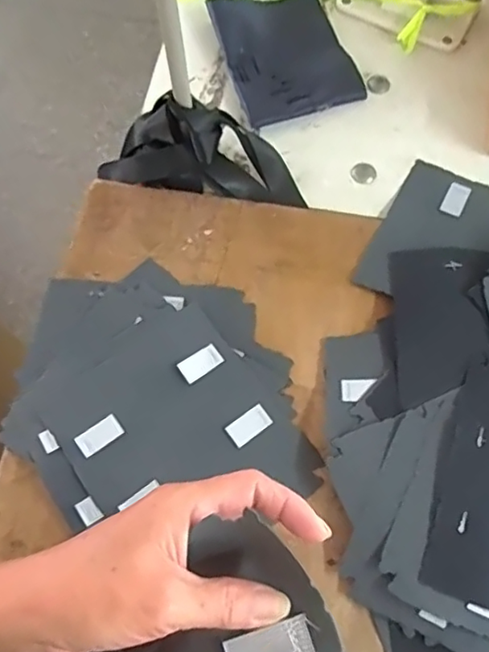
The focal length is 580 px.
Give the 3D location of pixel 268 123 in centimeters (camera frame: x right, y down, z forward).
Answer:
(2.6, -20.9, 62.3)

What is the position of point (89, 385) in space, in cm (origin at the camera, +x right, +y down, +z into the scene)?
(-13.2, 5.1, 50.3)

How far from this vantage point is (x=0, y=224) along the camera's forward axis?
1666 mm

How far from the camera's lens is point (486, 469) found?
0.43m

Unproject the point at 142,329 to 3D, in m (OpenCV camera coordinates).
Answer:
(-0.090, 0.004, 0.523)

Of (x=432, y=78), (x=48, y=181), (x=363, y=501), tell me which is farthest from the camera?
(x=48, y=181)

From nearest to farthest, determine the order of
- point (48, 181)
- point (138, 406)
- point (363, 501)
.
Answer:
point (363, 501)
point (138, 406)
point (48, 181)

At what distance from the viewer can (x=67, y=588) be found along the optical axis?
8.68 inches

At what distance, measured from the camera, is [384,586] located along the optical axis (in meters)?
0.42

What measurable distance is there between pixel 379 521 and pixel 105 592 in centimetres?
27.3

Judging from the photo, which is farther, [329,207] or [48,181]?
[48,181]

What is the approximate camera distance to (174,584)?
22.2 centimetres

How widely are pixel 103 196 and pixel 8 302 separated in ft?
3.28

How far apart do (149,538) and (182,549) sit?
1.5 cm

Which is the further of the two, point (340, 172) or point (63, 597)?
point (340, 172)

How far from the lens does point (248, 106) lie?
633 millimetres

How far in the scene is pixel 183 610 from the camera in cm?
21.9

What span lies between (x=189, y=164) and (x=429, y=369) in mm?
298

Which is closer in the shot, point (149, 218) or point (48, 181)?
point (149, 218)

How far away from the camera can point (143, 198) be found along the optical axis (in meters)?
0.60

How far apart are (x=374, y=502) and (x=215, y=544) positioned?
0.733 ft

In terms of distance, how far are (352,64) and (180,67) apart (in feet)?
0.75

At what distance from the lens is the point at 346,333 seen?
1.710 feet
